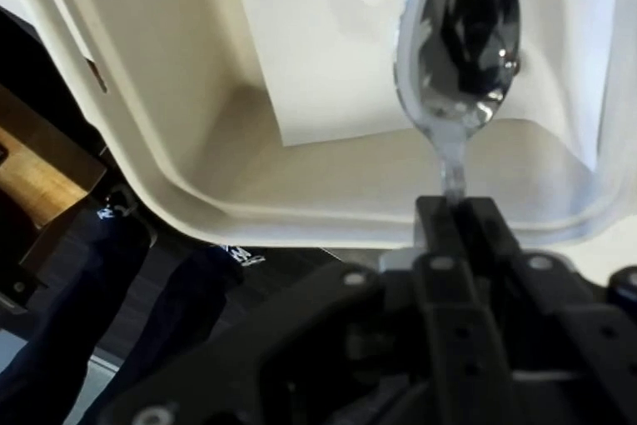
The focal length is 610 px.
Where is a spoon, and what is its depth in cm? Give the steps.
Pixel: (460, 33)
Opposite edges: (396, 52), (518, 63)
Span in the image = √((518 − 396)² + (63 − 52)²) = 122 px
True span ≈ 3.3 cm
Distance from the camera = focal length × true span ÷ span in the image = 610 × 3.3 ÷ 122 = 16.5 cm
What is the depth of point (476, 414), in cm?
7.7
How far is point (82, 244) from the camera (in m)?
1.83
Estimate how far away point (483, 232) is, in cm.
14.7
